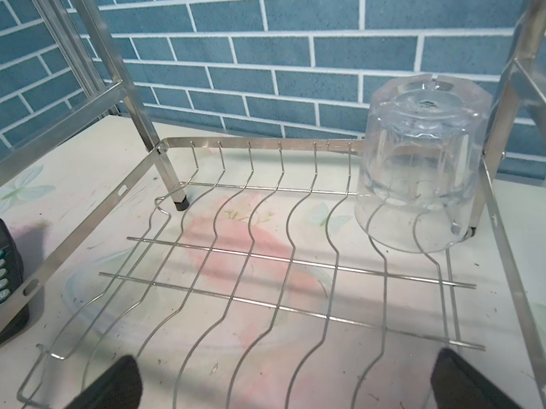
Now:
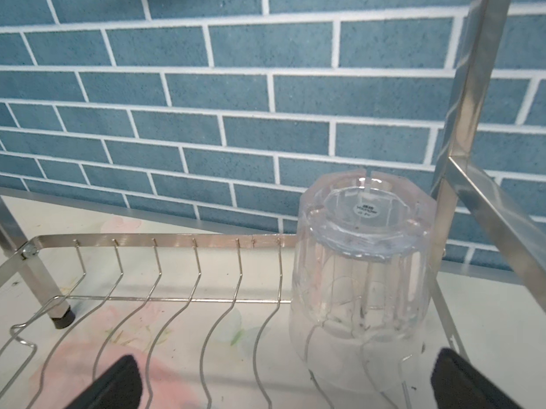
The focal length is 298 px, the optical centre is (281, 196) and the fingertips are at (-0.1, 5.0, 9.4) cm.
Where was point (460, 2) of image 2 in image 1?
out of view
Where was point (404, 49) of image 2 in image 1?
out of view
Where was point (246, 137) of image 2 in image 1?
[334, 57]
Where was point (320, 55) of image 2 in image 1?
out of view
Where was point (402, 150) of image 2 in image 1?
[492, 61]
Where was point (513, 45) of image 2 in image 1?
out of view
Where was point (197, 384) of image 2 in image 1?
[285, 239]
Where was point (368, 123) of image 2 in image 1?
[459, 34]
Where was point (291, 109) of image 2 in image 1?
[381, 25]
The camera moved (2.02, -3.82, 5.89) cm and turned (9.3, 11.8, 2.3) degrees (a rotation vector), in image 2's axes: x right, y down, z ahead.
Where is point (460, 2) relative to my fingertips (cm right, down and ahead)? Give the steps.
Same point in image 1: out of view, so can't triangulate
Estimated depth ≈ 22.0 cm
Right of the camera ≈ 13.2 cm
Down from the camera ≈ -13.5 cm
From the fingertips = (right, down, depth) − fingertips = (13.2, -13.5, 22.0) − (-0.1, 5.0, 9.4) = (13.3, -18.5, 12.6) cm
Between the fingers? no
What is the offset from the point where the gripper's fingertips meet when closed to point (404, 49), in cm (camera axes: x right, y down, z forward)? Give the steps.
Same point in image 1: out of view, so can't triangulate
Estimated depth ≈ 24.6 cm
Right of the camera ≈ 10.1 cm
Down from the camera ≈ -11.5 cm
From the fingertips = (right, down, depth) − fingertips = (10.1, -11.5, 24.6) − (-0.1, 5.0, 9.4) = (10.2, -16.5, 15.2) cm
Between the fingers? no
